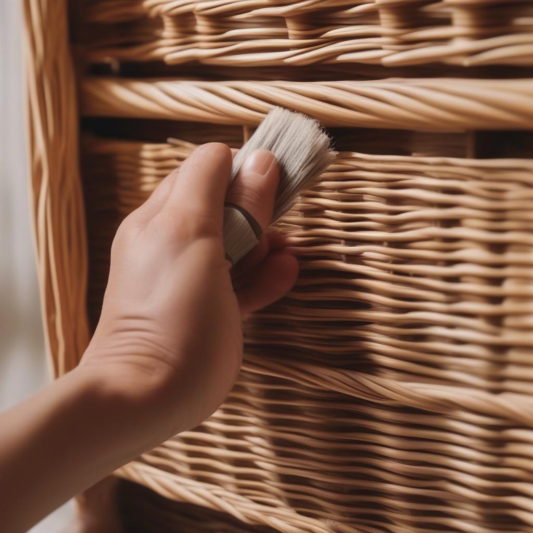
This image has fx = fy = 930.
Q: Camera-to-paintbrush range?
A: 16.9in
